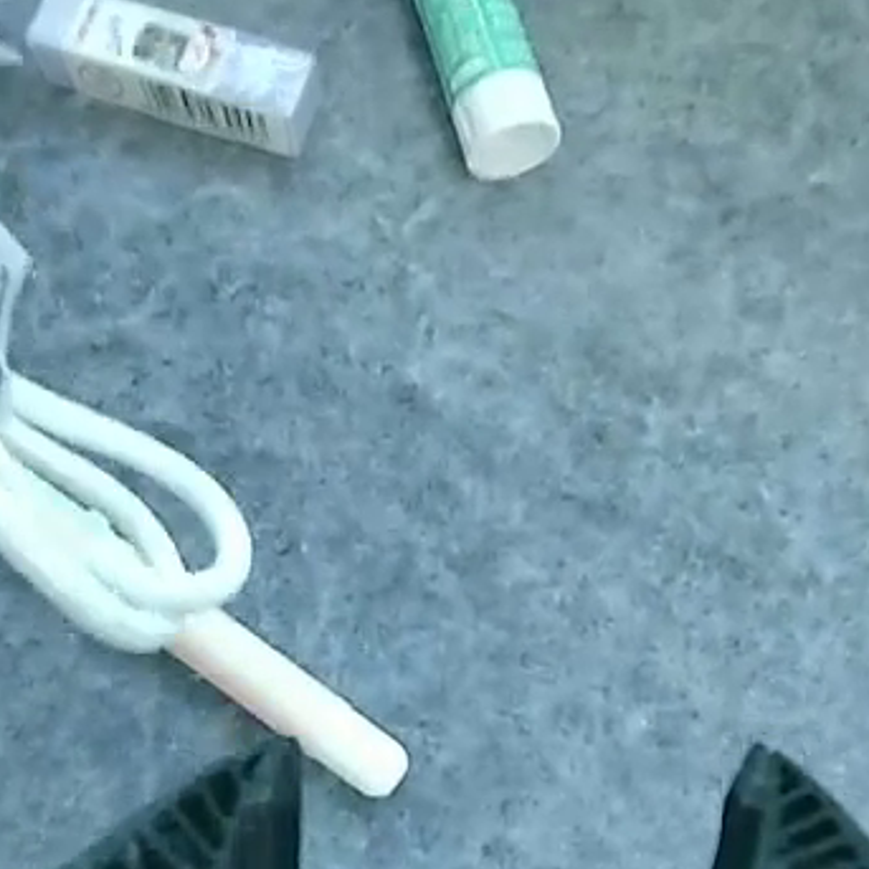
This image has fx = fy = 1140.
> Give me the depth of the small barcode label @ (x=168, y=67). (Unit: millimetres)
234 millimetres
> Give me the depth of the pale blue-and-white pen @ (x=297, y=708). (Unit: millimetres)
208 millimetres
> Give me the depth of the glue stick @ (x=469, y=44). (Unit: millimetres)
230 millimetres
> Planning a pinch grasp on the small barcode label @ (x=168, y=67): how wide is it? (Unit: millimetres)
20 millimetres
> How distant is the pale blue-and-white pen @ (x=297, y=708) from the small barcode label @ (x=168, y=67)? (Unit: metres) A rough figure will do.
0.13 metres
